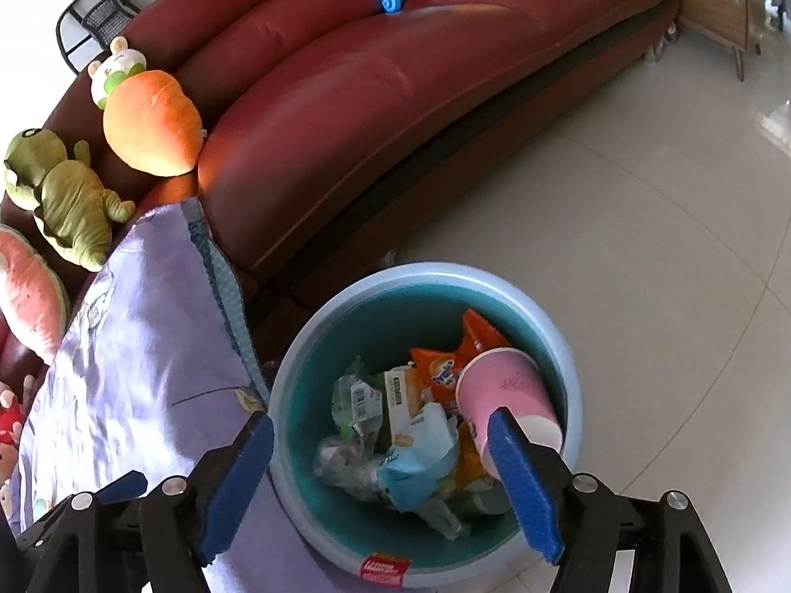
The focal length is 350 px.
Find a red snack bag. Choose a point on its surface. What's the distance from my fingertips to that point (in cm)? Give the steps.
Where the fingertips would meet: pixel (383, 421), depth ≈ 12.9 cm
Red snack bag: pixel (437, 367), depth ≈ 29.7 cm
Ahead = object depth − fingertip depth = 29.7 − 12.9 = 16.8 cm
Right of the fingertips ≈ 4.8 cm
Down from the fingertips ≈ 0.0 cm
Total distance = √(ahead² + right² + down²) = √(16.8² + 4.8² + 0.0²) = 17.5 cm
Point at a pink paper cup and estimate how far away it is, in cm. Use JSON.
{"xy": [501, 378], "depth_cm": 22.9}
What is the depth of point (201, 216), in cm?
50.7
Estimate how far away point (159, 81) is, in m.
0.579
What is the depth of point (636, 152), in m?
0.653
